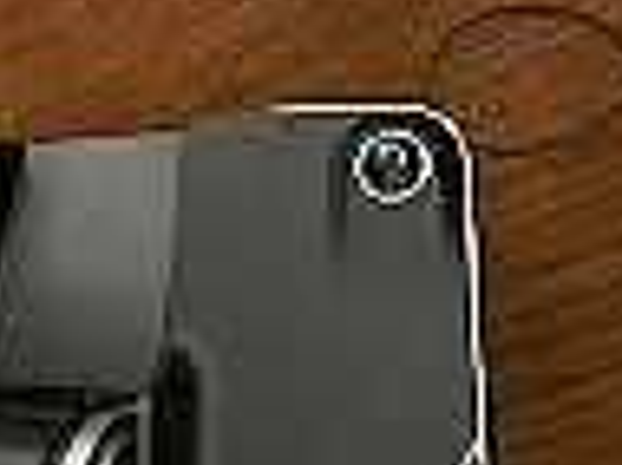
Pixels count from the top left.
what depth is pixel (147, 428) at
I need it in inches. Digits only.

14.9

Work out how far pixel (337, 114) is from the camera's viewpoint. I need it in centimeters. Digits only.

45.7

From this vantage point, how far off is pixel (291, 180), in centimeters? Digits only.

45.2

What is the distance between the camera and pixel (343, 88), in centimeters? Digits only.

73.7

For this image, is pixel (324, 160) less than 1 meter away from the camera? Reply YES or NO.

YES

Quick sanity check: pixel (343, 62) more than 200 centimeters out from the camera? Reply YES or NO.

NO

